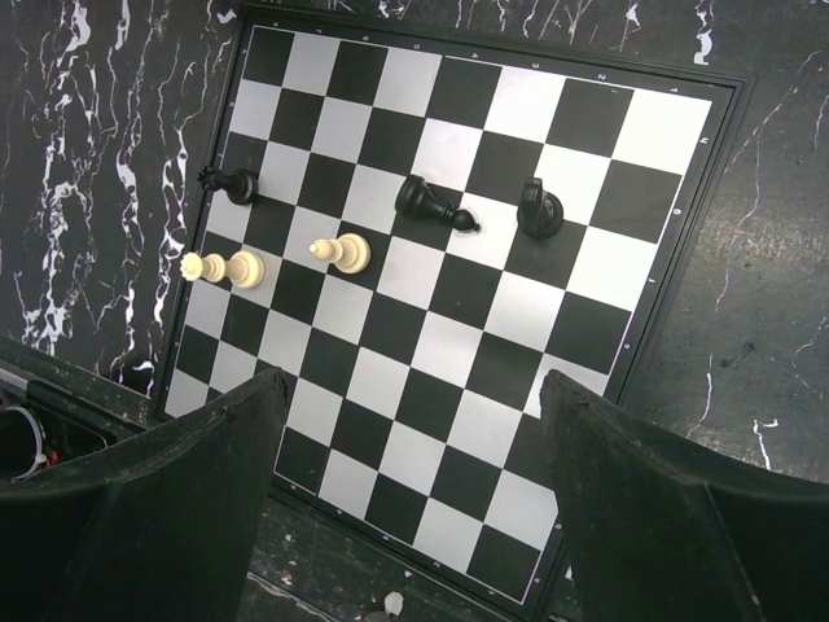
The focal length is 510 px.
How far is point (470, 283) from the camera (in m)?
0.290
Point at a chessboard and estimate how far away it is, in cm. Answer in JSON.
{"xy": [441, 323], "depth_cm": 29.8}
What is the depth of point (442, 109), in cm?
29.2
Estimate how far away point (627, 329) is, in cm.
26.1
